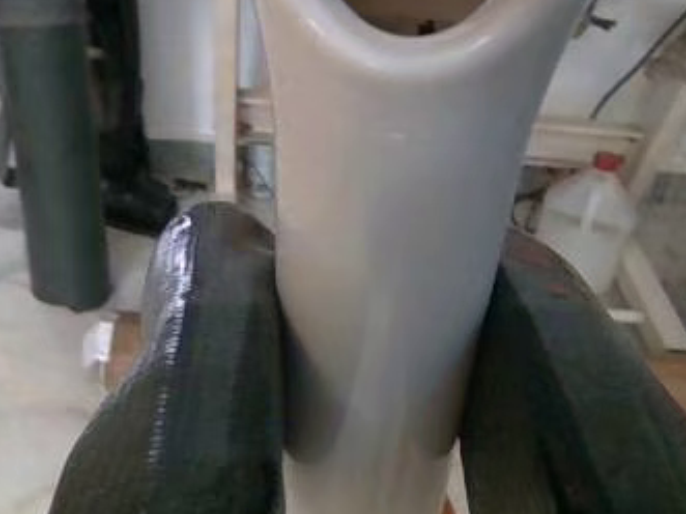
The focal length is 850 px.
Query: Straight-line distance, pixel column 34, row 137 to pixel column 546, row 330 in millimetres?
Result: Approx. 1097 mm
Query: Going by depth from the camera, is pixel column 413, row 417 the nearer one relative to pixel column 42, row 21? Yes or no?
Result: Yes
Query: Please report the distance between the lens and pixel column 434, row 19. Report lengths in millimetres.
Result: Approx. 68 mm
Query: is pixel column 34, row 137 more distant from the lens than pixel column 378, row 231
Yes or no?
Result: Yes
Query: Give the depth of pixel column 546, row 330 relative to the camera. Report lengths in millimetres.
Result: Approx. 77 mm
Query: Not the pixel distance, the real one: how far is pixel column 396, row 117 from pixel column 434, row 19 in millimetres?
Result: Approx. 11 mm
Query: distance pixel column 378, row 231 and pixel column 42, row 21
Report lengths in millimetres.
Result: Approx. 1034 mm
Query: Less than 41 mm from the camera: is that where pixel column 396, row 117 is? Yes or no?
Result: No
